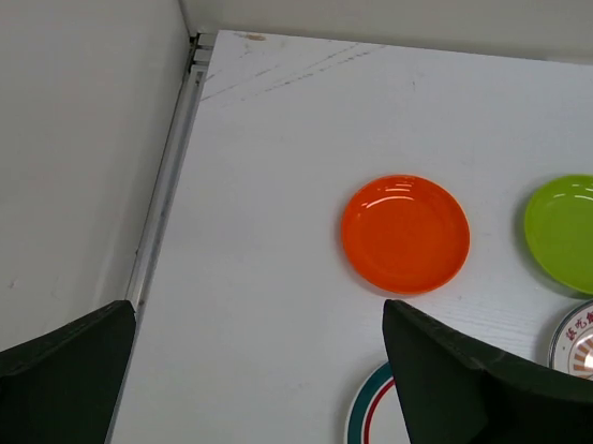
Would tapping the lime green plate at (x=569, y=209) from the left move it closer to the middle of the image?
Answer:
No.
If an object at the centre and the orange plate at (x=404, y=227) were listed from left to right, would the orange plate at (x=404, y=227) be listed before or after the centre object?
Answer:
After.
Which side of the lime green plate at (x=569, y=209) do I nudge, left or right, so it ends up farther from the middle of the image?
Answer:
Left.
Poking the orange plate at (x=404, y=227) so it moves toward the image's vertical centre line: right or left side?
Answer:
Right.
